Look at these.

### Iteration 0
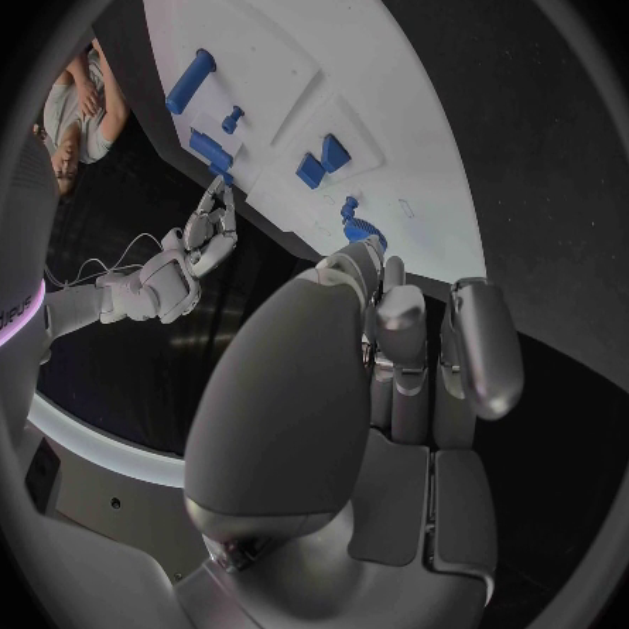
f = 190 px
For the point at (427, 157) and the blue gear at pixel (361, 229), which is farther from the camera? Checking the point at (427, 157) against the blue gear at pixel (361, 229), the farther from the camera turns out to be the blue gear at pixel (361, 229).
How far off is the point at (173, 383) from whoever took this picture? Judging by eye, the point at (173, 383) is 36.8 in from the camera.
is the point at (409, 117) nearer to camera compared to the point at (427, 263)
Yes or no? yes
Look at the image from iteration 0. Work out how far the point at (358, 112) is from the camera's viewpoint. The camera sees the point at (358, 112) at a depth of 3.8 in.

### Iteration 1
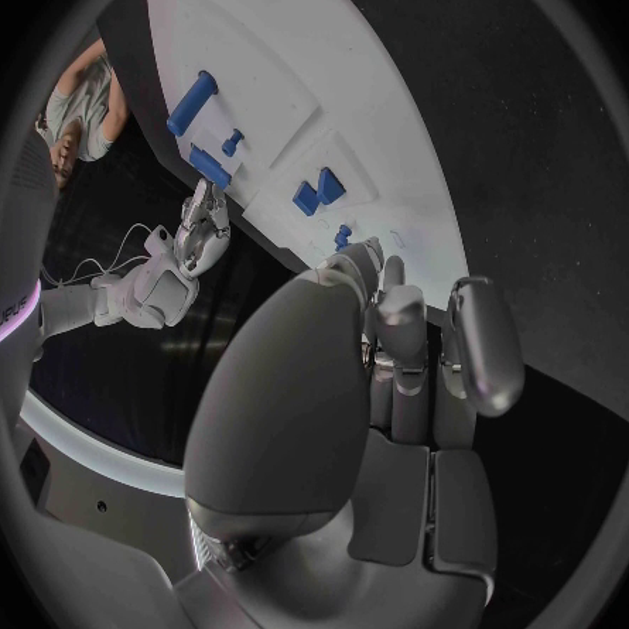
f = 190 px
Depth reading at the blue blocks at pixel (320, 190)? The blue blocks at pixel (320, 190) sit 5.3 in from the camera.
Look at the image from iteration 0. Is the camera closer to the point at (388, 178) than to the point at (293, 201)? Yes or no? yes
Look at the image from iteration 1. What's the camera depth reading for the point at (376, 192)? Relative to the camera, the point at (376, 192) sits at a depth of 5.2 in.
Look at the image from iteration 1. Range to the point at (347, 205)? The point at (347, 205) lies at roughly 6.2 in from the camera.
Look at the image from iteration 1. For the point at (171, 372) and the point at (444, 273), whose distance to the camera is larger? Ranking the point at (171, 372) and the point at (444, 273) by depth, the farther comes out as the point at (171, 372).
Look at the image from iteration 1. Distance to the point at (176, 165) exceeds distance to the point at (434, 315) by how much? Along the optical axis, the point at (176, 165) is offset behind the point at (434, 315) by 4.7 in.
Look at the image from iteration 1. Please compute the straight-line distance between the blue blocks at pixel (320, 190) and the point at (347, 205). Taking depth into account, the blue blocks at pixel (320, 190) and the point at (347, 205) are 1.3 in apart.
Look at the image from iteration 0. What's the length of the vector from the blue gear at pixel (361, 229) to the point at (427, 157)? The actual distance between the blue gear at pixel (361, 229) and the point at (427, 157) is close to 4.8 in.
